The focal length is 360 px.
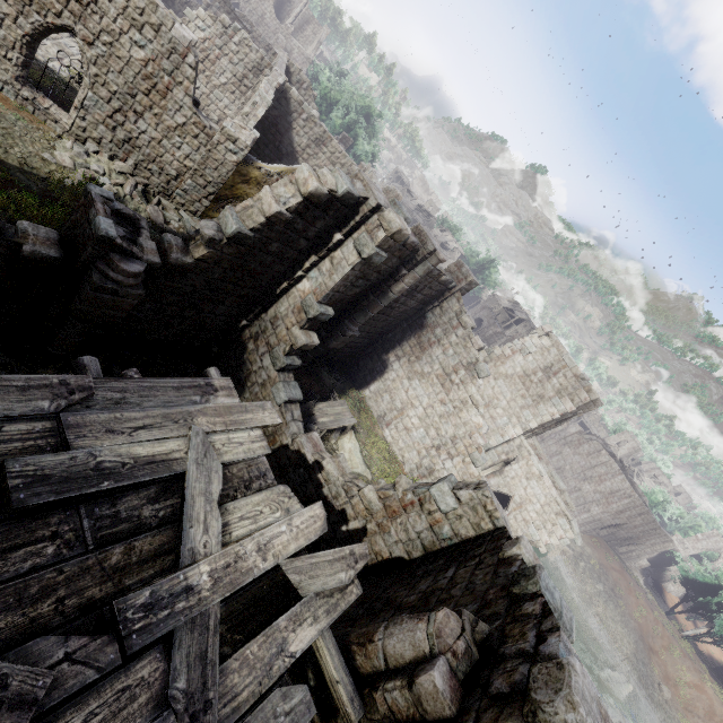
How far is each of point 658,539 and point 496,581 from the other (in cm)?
5536

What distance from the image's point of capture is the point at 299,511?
4395mm

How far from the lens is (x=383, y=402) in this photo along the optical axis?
1994 centimetres

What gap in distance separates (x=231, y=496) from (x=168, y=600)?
44.9 inches

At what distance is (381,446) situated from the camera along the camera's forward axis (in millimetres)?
18344

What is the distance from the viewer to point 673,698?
33656 millimetres

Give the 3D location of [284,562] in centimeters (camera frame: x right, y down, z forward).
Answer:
(-82, 213, 385)

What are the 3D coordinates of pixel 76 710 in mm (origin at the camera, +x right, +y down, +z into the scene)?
(-1735, 2120, 2199)

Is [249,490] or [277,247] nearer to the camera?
[249,490]

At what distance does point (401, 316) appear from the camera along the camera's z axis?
18688mm

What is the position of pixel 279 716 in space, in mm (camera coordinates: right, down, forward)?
(-667, 2895, 2945)

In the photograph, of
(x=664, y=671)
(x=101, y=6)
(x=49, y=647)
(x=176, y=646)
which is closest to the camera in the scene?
(x=49, y=647)

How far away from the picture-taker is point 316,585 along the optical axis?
391 centimetres

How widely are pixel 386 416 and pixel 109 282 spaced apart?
48.2 ft

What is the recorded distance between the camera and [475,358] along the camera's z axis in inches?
691

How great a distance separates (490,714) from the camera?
3107mm

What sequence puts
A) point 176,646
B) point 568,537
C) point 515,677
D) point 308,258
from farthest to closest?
point 568,537 → point 308,258 → point 515,677 → point 176,646

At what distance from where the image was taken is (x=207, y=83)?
70.5 ft

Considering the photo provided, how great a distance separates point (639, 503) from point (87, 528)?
50.0 meters

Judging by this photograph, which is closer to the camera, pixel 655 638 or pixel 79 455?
pixel 79 455

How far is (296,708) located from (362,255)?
9.27 m

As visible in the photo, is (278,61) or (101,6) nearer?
(101,6)

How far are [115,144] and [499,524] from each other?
19654 mm
